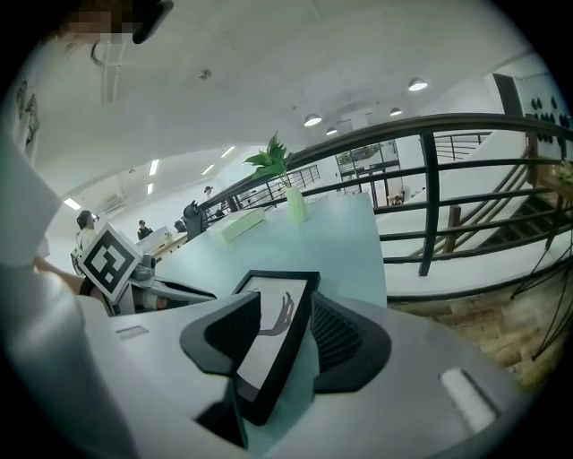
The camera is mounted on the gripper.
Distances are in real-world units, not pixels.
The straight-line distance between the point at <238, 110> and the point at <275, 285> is 3.856 m.
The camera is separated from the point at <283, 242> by 0.376 m.
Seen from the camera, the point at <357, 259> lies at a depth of 0.212 m.
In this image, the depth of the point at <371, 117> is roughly 3.888 m.
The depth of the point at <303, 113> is 3.906 m.
